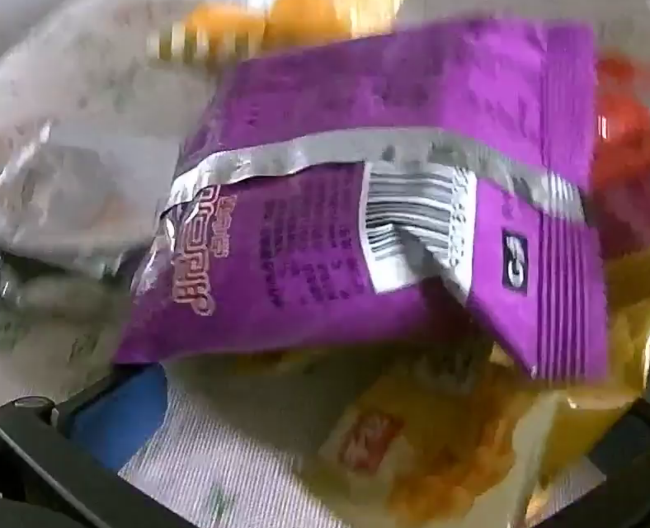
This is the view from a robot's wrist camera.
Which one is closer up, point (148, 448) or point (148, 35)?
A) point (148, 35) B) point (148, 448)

B

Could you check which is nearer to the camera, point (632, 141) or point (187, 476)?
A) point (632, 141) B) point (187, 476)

B

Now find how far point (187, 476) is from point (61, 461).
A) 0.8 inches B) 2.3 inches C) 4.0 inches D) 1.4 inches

B

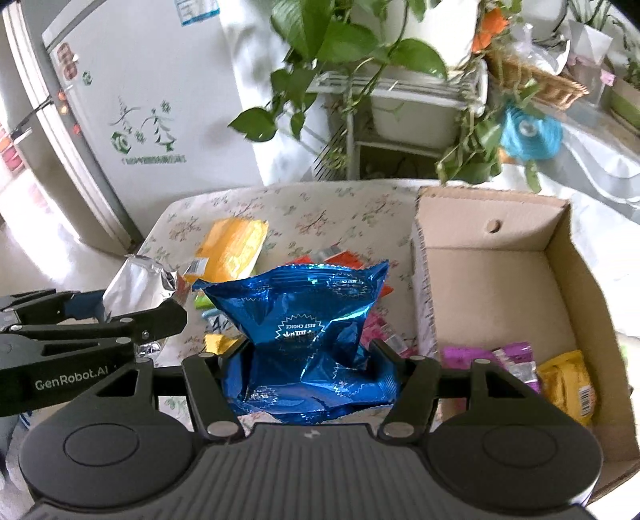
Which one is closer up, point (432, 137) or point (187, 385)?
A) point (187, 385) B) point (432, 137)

A

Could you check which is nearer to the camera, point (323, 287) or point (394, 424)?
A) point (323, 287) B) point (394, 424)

B

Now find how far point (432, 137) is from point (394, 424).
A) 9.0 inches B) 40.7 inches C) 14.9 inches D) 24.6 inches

D

